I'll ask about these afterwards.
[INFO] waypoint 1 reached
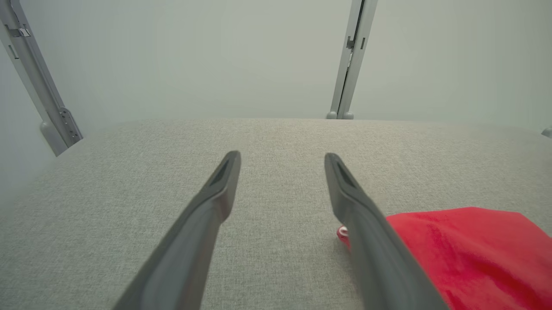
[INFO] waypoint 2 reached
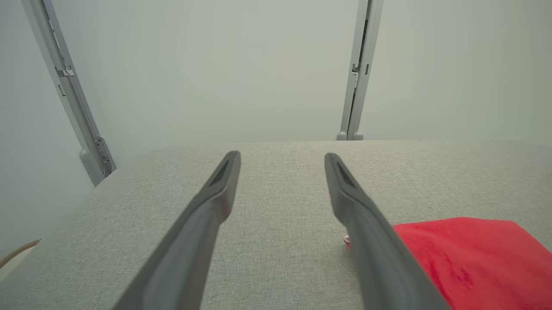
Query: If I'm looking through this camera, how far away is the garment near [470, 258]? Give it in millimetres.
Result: roughly 192 millimetres
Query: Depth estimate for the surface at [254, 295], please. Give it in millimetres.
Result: roughly 200 millimetres
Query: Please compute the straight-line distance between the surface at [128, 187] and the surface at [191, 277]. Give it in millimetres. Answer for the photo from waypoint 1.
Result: roughly 250 millimetres
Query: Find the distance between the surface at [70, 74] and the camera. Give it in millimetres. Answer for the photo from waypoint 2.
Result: roughly 702 millimetres
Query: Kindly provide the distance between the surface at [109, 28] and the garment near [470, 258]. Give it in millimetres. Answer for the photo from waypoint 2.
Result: roughly 997 millimetres
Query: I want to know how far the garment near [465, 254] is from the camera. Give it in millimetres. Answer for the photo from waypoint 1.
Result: roughly 165 millimetres
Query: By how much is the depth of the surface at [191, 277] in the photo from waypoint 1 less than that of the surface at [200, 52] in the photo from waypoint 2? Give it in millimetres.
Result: 648 millimetres
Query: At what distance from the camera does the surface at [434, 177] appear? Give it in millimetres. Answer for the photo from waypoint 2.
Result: roughly 355 millimetres
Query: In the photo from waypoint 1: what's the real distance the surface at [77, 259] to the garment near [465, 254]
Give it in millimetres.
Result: roughly 337 millimetres
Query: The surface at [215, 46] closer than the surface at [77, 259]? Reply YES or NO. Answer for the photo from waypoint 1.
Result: NO
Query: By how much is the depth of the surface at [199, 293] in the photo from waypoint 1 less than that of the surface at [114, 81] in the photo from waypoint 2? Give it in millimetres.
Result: 675 millimetres
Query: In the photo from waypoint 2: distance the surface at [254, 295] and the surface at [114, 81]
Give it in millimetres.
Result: roughly 868 millimetres
